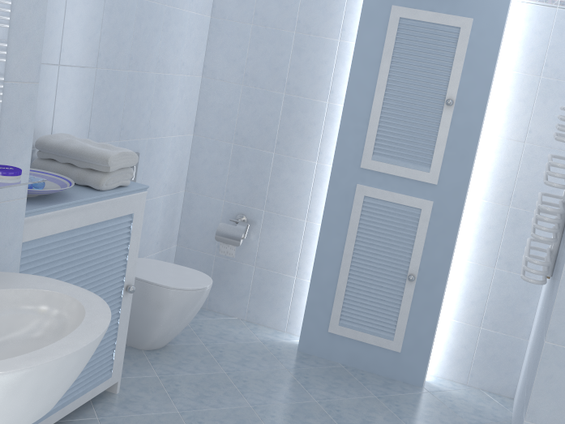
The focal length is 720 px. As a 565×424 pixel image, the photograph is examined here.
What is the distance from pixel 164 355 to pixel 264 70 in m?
1.61

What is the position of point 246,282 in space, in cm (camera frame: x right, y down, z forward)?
(-21, 41, 419)

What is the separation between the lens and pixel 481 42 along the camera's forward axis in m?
3.36

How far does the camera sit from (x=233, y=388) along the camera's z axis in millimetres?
3365

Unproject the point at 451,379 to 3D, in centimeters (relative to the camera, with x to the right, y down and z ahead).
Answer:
(92, 91, 385)

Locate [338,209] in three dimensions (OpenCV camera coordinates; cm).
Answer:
(29, -1, 372)

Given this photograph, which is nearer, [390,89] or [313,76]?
[390,89]

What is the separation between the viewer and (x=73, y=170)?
275cm

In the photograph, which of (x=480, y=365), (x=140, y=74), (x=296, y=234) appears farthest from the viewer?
(x=296, y=234)

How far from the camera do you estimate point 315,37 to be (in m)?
3.84

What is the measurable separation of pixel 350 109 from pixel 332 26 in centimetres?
50

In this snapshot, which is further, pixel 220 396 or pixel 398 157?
pixel 398 157

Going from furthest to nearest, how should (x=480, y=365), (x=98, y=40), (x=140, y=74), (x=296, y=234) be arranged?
(x=296, y=234), (x=480, y=365), (x=140, y=74), (x=98, y=40)

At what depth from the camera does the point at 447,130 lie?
3468 millimetres

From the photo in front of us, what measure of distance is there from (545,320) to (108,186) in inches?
71.0

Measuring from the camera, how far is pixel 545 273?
9.33ft

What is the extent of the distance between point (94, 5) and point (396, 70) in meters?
1.43

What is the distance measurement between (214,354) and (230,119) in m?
1.31

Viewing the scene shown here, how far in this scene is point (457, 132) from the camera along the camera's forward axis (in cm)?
346

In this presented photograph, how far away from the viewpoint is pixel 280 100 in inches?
156

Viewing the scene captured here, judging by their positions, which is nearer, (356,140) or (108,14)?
(108,14)

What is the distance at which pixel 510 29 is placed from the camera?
349cm

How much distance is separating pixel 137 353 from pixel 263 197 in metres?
1.10
